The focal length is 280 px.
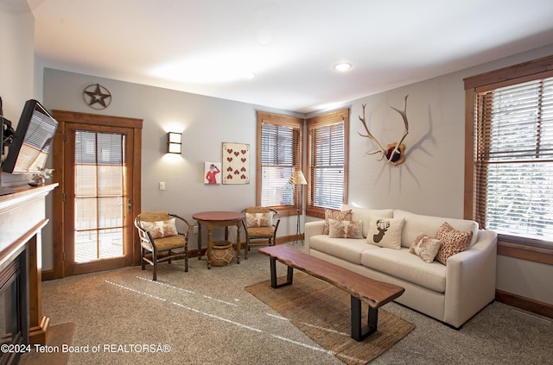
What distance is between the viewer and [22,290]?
206 cm

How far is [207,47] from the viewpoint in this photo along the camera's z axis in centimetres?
289

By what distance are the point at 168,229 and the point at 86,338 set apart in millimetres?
1789

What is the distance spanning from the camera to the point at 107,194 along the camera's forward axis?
3979mm

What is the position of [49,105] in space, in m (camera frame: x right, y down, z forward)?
(-2.87, -0.97, 3.56)

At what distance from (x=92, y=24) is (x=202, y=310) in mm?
2857

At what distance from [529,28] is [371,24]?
4.53ft

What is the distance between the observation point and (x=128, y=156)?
13.4ft

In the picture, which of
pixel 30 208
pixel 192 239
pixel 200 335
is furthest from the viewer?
pixel 192 239

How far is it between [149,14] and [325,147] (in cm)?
378

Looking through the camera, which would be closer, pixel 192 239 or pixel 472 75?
pixel 472 75

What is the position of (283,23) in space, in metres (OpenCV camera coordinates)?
(0.06, -1.36, 2.41)

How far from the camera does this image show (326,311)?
2.85m

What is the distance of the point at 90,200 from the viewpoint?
152 inches

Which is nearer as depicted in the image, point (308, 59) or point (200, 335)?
point (200, 335)

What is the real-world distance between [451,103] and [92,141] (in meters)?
4.70

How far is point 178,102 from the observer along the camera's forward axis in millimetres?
4438

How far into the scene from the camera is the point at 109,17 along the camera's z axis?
93.0 inches

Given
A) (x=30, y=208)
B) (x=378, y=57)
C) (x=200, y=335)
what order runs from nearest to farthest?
(x=30, y=208)
(x=200, y=335)
(x=378, y=57)

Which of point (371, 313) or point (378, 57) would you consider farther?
point (378, 57)

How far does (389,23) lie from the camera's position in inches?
94.3

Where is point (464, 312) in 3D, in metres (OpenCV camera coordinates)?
(1.74, 1.21, 2.60)

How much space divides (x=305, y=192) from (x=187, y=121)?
106 inches
